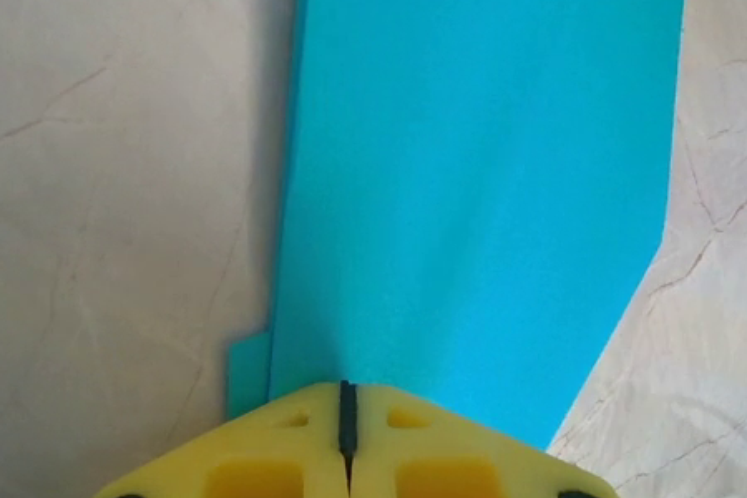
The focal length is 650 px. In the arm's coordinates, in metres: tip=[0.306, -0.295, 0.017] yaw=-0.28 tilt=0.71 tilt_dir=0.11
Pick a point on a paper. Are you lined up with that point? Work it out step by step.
Paper: pixel (485, 108)
Going straight down, the gripper lands at: (335, 414)
Offset right in the image ≈ 0.027 m
Offset up in the image ≈ 0.043 m
Image right, in the arm's axes = (cos(yaw), sin(yaw)) = (cos(-0.28), sin(-0.28)) = (0.961, -0.276)
Image up, in the arm's axes = (-sin(yaw), cos(yaw)) = (0.276, 0.961)
Move = offset right * image right + offset up * image up = 0.027 * (0.961, -0.276) + 0.043 * (0.276, 0.961) = (0.038, 0.034) m
Target = tip + move = (0.306, -0.295) + (0.038, 0.034) = (0.344, -0.261) m
Length of the move = sqrt(0.038^2 + 0.034^2) = 0.051 m
Lined up (within 0.02 m)? 0.051 >= 0.02, so no
